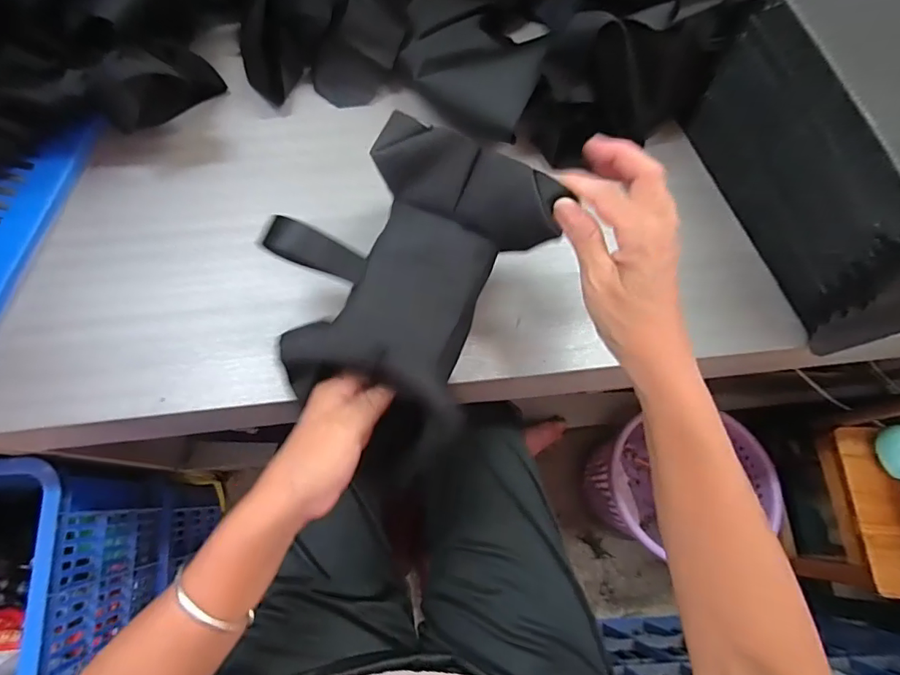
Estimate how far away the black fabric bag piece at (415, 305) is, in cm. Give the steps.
Endpoints: (533, 167), (364, 490)
True size ≈ 26.9 cm
Size in pixels = √((533 − 364)² + (490 − 167)²) = 365 px
Focal length ≈ 490 px
Depth = focal length × true size / size in pixels = 490 × 26.9 / 365 = 36.1 cm
